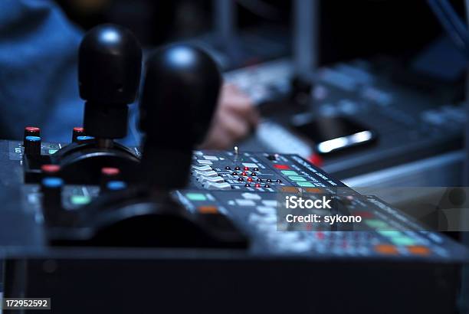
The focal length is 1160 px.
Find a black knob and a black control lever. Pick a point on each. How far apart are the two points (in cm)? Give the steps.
Black knob: pixel (176, 112), depth ≈ 63.1 cm
Black control lever: pixel (100, 108), depth ≈ 69.6 cm
Difference across the image ≈ 4.9 cm
Depth difference = 69.6 - 63.1 = 6.5 cm
Total distance = √(difference across the image² + depth difference²) = √(4.9² + 6.5²) = 8.1 cm
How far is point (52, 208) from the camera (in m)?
0.63
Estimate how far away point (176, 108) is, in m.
0.63
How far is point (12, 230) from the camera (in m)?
0.60
